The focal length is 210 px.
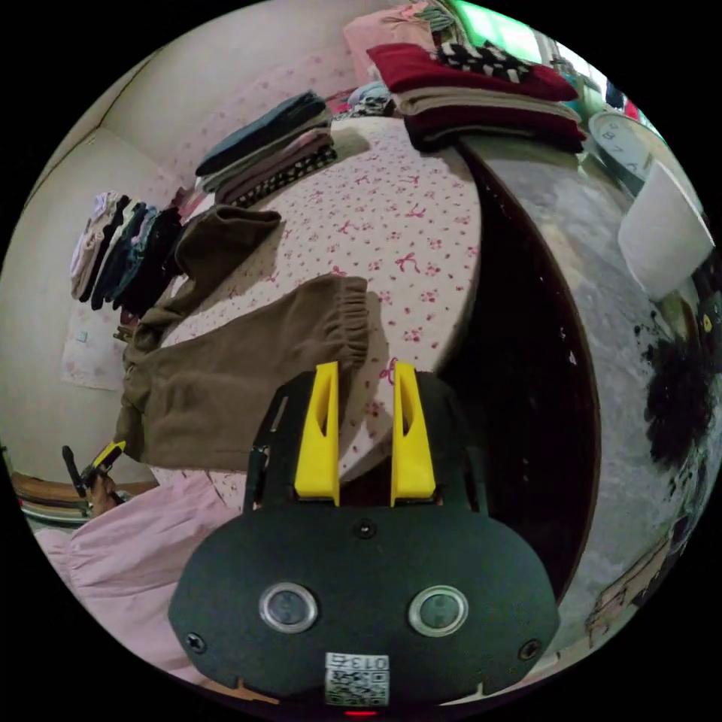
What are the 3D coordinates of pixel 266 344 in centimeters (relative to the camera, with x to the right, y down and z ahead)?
(-12.6, -3.0, 25.8)

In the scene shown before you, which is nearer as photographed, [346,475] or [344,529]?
[344,529]

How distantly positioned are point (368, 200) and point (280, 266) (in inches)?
6.70

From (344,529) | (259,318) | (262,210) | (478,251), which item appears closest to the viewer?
(344,529)

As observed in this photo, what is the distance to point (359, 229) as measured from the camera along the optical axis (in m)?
0.252

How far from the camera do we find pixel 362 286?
0.696 feet

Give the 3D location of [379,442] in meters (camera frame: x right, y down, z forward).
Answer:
(0.016, 0.072, 0.193)

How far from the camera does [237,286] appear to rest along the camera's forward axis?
12.65 inches

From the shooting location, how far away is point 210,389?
0.888 ft

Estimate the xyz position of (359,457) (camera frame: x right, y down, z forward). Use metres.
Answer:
(-0.003, 0.089, 0.196)

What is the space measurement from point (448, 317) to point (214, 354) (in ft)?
1.106

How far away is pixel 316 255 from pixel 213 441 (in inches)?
12.42

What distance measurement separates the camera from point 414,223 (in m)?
0.226

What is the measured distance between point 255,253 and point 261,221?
0.199 ft

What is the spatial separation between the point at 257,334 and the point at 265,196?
39.3 centimetres

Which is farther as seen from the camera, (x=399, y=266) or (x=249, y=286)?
(x=249, y=286)

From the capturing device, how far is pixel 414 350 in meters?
0.197

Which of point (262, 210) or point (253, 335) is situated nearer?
point (253, 335)

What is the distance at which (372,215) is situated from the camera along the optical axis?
9.86 inches

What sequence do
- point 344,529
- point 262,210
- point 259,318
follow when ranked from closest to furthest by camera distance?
point 344,529, point 259,318, point 262,210

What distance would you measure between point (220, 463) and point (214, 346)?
18.5cm

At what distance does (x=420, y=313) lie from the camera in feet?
0.664

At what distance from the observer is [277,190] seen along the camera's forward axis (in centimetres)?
36.8
